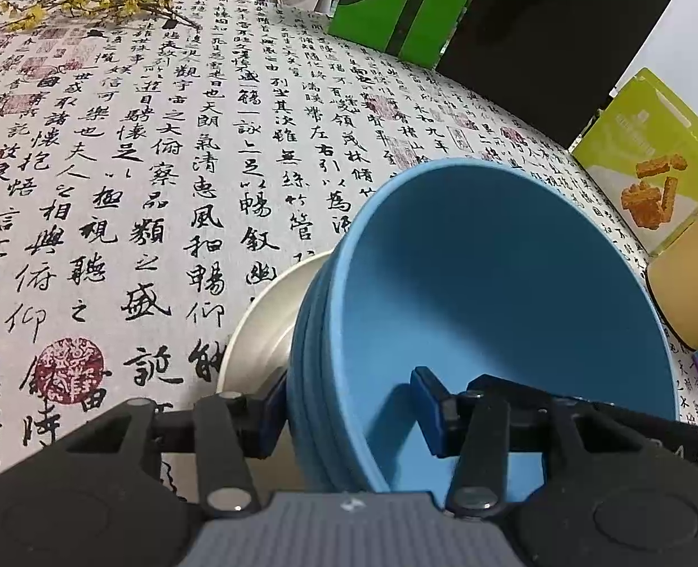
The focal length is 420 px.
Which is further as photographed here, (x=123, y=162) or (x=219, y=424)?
(x=123, y=162)

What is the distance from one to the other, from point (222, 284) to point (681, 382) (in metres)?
0.490

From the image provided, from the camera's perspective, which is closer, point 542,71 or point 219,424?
point 219,424

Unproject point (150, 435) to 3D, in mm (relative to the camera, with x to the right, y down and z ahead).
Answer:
(-43, 33, 79)

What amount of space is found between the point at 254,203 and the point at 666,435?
0.285m

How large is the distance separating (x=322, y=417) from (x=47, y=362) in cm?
17.9

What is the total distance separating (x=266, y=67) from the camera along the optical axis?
0.437 meters

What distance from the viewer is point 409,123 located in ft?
1.513

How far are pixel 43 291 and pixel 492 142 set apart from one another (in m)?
0.519

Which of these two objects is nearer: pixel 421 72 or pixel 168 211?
pixel 168 211

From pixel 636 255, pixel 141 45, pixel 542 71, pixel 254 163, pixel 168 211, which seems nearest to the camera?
pixel 168 211

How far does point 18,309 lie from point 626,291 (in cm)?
31.7

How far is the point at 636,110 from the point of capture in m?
0.493

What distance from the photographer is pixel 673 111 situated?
1.439ft

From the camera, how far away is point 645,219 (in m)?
0.508

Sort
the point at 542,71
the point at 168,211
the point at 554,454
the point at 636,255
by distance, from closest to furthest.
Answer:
the point at 554,454 → the point at 168,211 → the point at 636,255 → the point at 542,71

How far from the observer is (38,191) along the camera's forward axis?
0.239 metres

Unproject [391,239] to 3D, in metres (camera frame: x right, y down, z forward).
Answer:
(0.016, -0.016, 0.156)

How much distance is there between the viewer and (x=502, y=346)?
0.193m

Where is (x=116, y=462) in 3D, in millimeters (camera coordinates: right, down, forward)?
(-43, 33, 64)

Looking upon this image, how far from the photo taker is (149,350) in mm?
211

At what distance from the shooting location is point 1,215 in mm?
216

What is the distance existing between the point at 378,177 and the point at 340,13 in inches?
13.96
